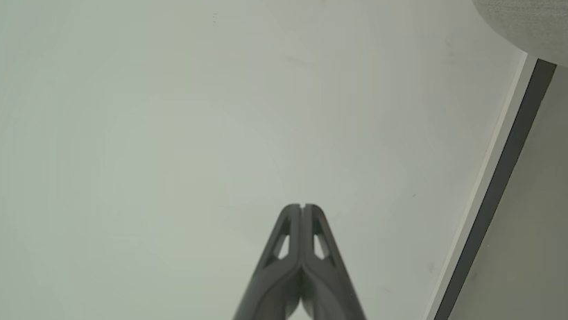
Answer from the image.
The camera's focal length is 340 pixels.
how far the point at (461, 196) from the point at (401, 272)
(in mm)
It's about 227 mm.
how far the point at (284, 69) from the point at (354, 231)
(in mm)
It's about 368 mm.
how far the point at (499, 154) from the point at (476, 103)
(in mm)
It's about 119 mm.
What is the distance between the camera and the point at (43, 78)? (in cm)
Roughly 61.4 cm from the viewpoint.
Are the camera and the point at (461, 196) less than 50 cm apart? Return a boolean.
False
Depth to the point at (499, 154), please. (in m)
I'd say 0.641 m.
